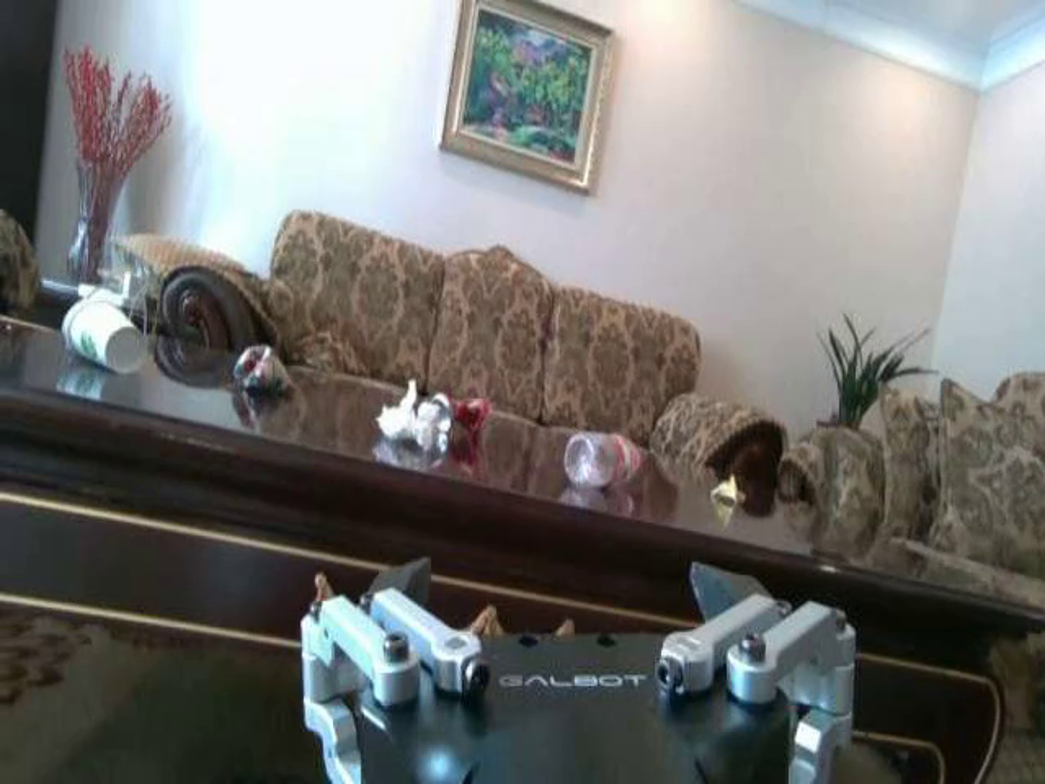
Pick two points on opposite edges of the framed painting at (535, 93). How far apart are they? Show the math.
Physical size: about 81.9 cm
Edge pixels: (449, 83), (606, 103)
Apparent size = sqrt((606 - 449)^2 + (103 - 83)^2) = 158 px
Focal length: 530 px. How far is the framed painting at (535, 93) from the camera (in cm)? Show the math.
Distance from the camera = focal length * physical size / apparent size = 530 * 81.9 / 158 = 274.7 cm
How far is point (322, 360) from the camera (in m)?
1.913
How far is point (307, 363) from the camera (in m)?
1.904
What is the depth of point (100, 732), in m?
0.940
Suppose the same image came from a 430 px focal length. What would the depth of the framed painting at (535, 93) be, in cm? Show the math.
Distance from the camera = focal length * physical size / apparent size = 430 * 81.9 / 158 = 222.9 cm
